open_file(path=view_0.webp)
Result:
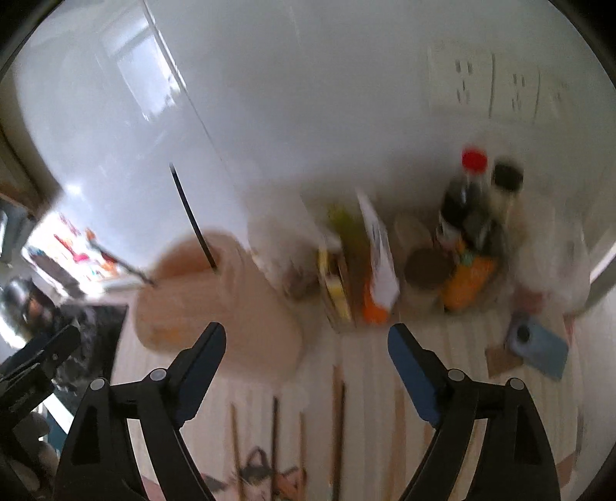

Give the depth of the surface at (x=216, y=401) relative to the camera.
29.1 cm

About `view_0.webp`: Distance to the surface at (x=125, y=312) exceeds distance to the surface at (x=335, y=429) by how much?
16.1 cm

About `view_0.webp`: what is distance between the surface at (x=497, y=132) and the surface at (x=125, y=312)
76.2 cm

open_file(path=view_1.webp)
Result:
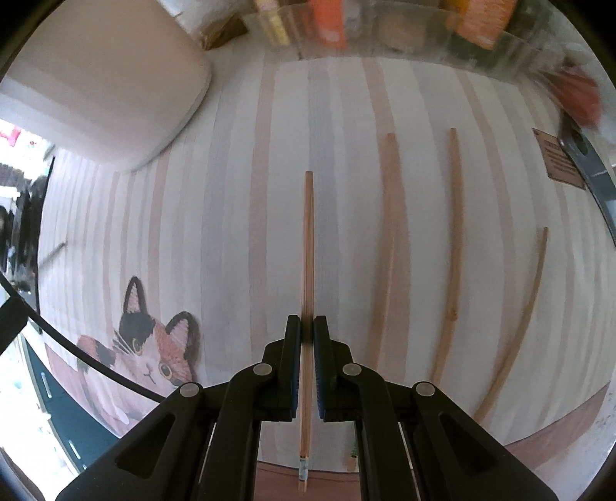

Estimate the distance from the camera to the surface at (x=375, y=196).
14.4 cm

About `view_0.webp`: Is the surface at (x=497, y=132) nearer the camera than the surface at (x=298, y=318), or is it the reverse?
the surface at (x=497, y=132)

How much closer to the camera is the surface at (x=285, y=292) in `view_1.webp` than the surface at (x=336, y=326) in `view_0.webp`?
19.4 cm

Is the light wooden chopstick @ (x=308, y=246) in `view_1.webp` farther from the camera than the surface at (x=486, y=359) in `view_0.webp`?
nope

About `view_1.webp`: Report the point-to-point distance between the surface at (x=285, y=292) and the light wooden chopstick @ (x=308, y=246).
3.1 cm

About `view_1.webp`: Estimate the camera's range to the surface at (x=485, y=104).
13.1 cm

